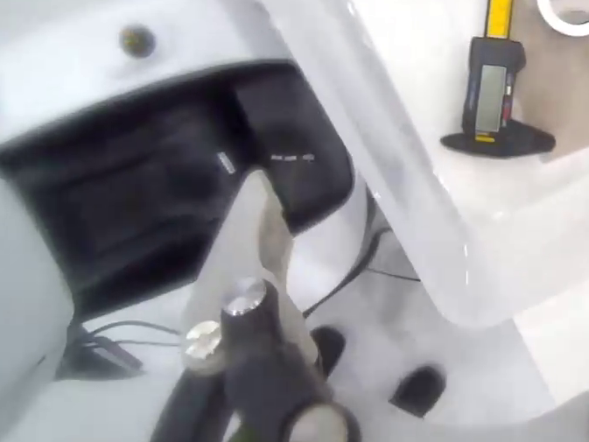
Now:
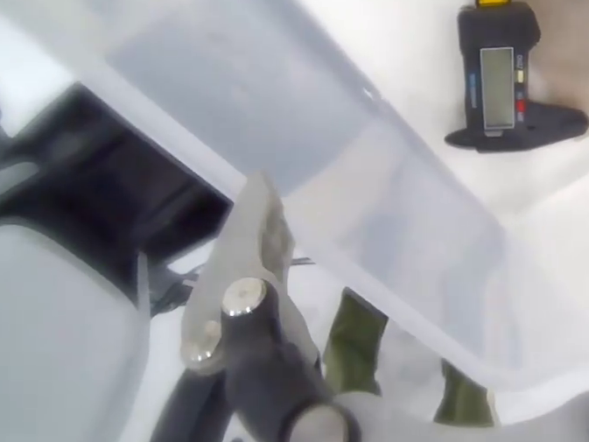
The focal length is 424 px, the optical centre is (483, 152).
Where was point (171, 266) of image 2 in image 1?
[86, 325]
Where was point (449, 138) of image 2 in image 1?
[444, 140]
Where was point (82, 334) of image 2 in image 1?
[19, 308]
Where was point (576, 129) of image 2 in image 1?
[545, 145]
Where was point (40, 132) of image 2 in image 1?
[14, 154]
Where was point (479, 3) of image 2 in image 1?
[486, 36]
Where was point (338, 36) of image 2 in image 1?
[378, 46]
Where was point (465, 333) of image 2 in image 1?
[439, 271]
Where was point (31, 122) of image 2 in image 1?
[10, 142]
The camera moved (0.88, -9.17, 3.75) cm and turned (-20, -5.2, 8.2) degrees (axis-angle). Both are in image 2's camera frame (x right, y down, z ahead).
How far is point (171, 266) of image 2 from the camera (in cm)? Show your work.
Same point in image 1: (86, 325)
Lens distortion: too large to triangulate
Depth by eye ≈ 74.6 cm
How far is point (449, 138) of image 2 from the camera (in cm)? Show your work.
Same point in image 1: (444, 140)
Lens distortion: small
Without the rotation = (444, 140) rotated by (20, 5.2, -8.2) degrees = (469, -12)
Parallax in y = -12 − 138 = -150 px
Pixels from centre = -12 − 152 = -164 px
Depth = (focal length × move down − pixels from centre × move ahead) / parallax = (424 × (-9.17) − (-164) × 3.75) / (-150) = (-3888.08 − (-615)) / (-150) = -3273.08 / (-150) = 21.8 cm
